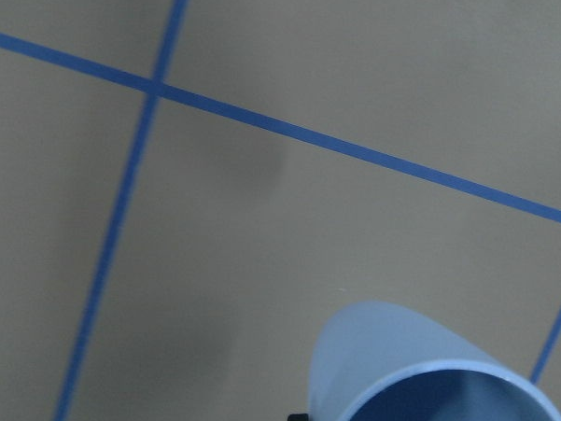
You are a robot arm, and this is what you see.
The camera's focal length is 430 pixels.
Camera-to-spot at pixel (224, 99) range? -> Looks like 32.9 centimeters.
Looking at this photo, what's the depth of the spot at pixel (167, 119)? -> It's roughly 32.8 centimeters from the lens.
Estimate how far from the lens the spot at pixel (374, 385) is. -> 15.0 centimeters or so.
